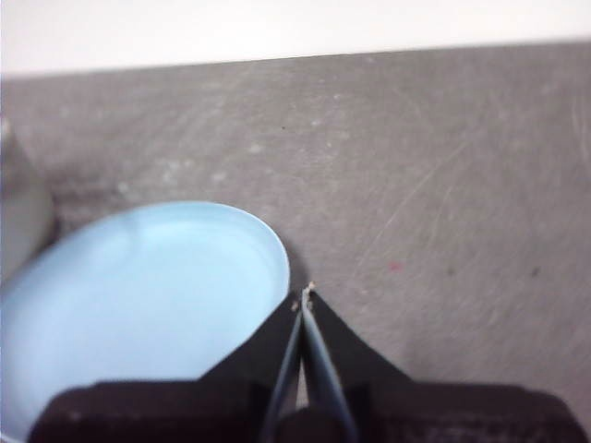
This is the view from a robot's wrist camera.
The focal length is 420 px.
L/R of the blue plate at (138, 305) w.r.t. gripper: left
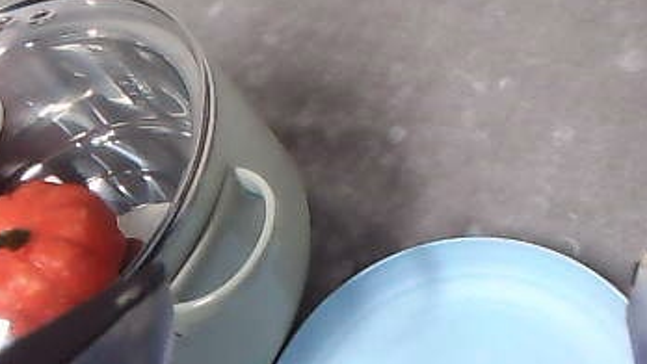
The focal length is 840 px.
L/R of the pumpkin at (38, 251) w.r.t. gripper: left
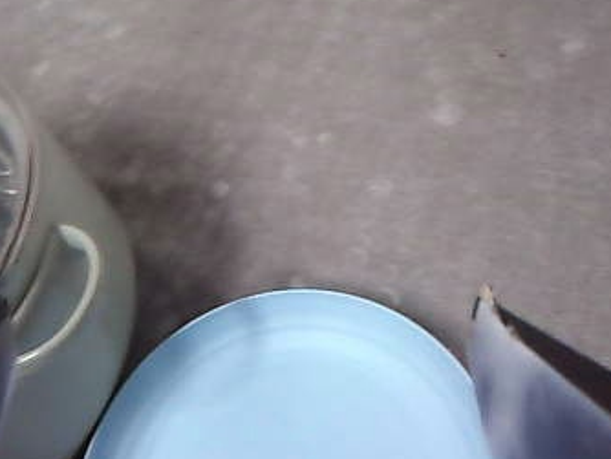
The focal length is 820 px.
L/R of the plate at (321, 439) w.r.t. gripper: right
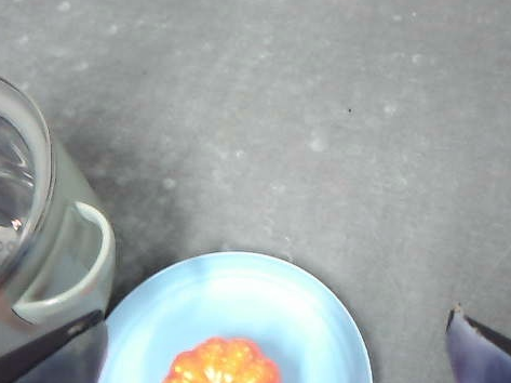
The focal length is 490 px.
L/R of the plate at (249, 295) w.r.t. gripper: left
